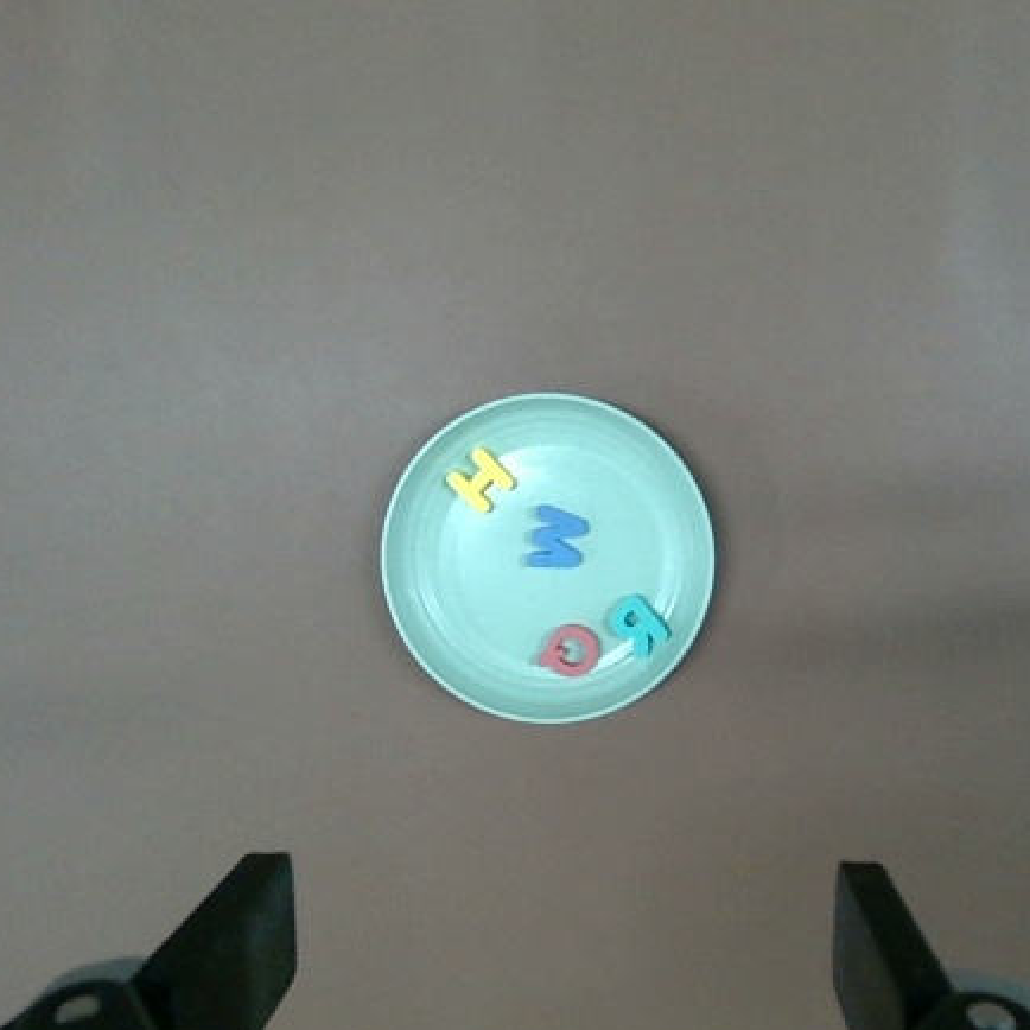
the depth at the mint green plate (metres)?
0.565 meters.

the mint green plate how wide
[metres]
0.199 meters.

